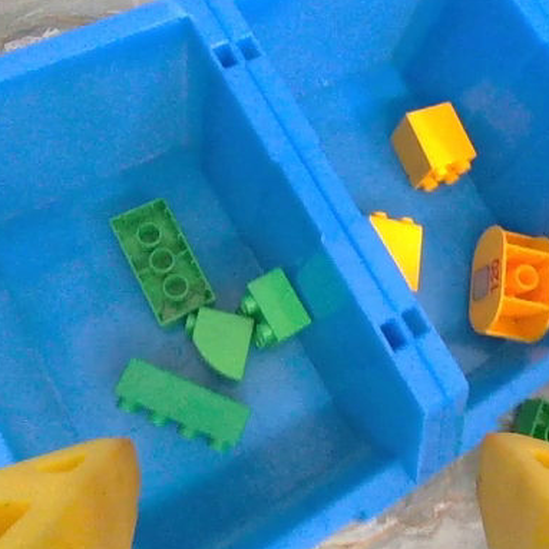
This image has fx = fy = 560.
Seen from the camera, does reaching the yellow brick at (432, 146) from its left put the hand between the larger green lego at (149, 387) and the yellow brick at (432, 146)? Yes.
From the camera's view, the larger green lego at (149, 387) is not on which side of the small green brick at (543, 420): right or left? Right.
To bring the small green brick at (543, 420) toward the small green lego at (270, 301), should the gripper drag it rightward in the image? No.
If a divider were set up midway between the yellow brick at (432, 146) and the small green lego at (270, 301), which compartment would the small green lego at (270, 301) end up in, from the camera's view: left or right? Left.
